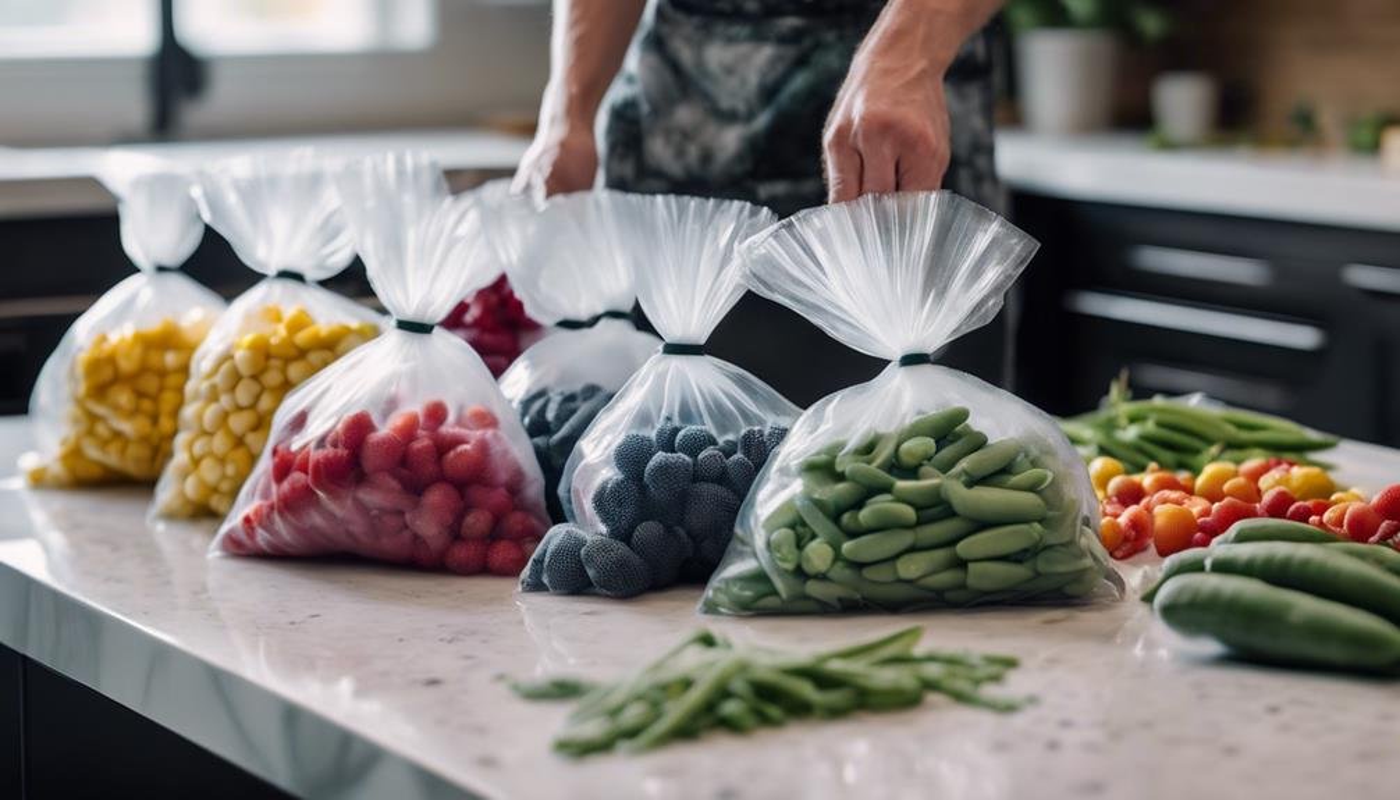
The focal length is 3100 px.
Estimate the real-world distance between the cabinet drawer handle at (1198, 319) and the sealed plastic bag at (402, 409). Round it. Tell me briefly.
Just about 1.8 meters.
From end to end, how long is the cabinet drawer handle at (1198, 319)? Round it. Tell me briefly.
I'd say 0.3 meters.
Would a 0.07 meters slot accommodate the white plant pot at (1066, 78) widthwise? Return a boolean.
False
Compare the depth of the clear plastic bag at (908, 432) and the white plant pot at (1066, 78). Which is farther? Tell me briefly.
The white plant pot is deeper.
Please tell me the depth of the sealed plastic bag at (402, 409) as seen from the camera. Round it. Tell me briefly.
1.9 meters, roughly.
